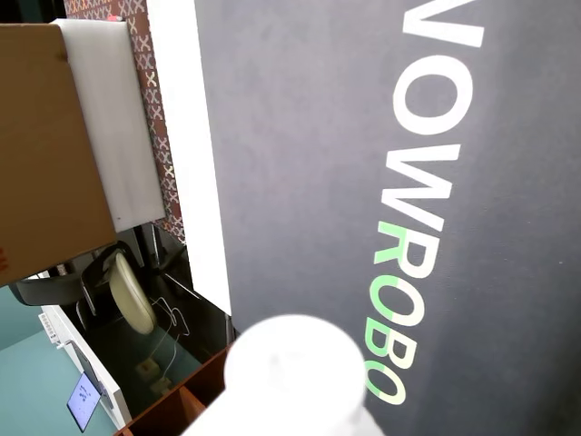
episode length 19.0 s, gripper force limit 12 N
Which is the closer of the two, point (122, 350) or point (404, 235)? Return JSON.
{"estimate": "point (404, 235)"}
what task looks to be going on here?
No clear task is visible; the camera is just looking over a mostly bare dark surface with lettering on it.
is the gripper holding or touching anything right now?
No object can be seen in the gripper's grasp.
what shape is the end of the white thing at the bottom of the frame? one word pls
Round
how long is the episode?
The episode is 19.0 s long.
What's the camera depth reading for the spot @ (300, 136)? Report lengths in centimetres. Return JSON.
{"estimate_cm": 23.4}
